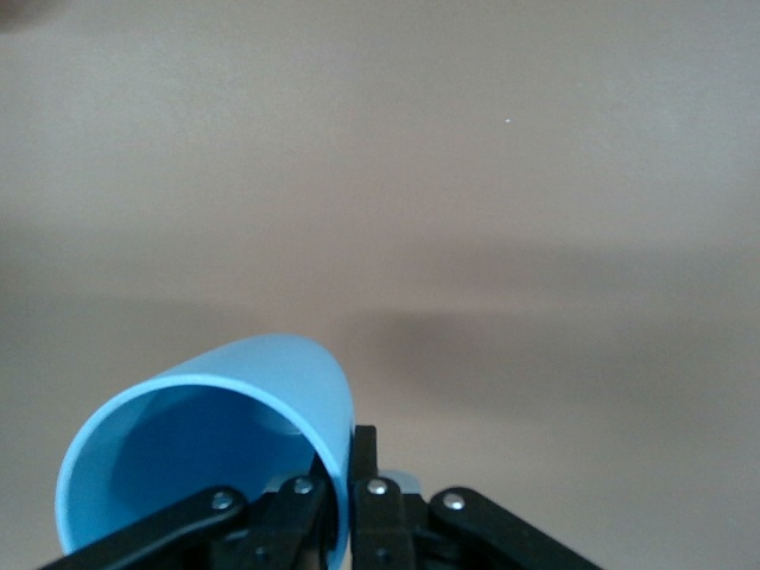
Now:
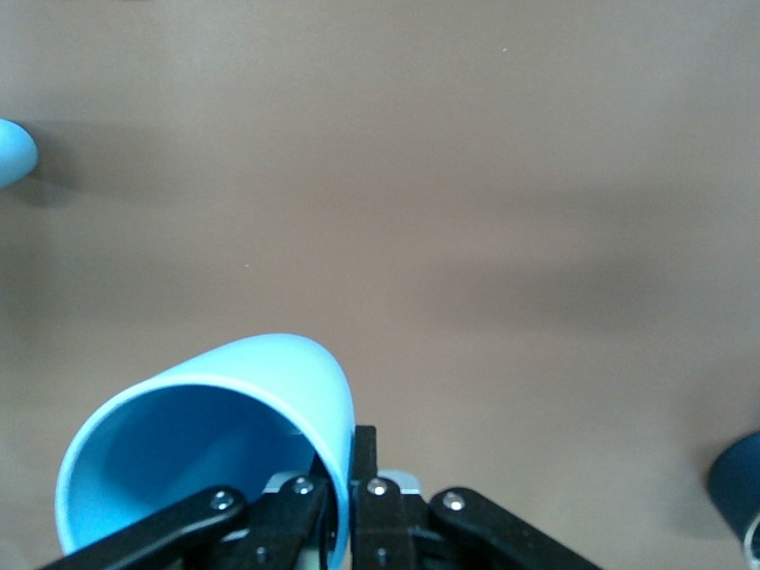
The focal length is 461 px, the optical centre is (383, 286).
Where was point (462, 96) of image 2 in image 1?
[448, 183]
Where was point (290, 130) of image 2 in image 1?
[205, 218]
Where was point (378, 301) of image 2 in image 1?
hidden
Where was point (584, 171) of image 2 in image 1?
[616, 289]
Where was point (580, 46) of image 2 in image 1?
[610, 124]
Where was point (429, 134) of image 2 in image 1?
[401, 232]
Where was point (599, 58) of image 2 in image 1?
[635, 141]
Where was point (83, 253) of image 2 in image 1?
out of view
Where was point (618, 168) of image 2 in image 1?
[661, 285]
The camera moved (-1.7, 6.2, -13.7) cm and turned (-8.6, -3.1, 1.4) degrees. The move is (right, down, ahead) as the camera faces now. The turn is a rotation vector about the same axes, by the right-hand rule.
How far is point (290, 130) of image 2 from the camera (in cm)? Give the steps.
Same point in image 1: (205, 218)
Lens distortion: small
With the camera's turn undone = (205, 218) rotated by (8.6, 3.1, -1.4) degrees = (225, 151)
Shift in x = 225 - 290 = -65 px
Pixels from centre = 225 - 383 = -158 px
Depth = (focal length × move right - pixels from centre × move ahead) / shift = (461 × (-1.7) - (-158) × (-13.7)) / (-65) = (-783.7 - 2164.6) / (-65) = -2948.3 / (-65) = 45.4 cm
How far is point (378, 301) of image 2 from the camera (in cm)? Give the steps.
Same point in image 1: hidden, so can't triangulate
Depth by eye ≈ 51.6 cm
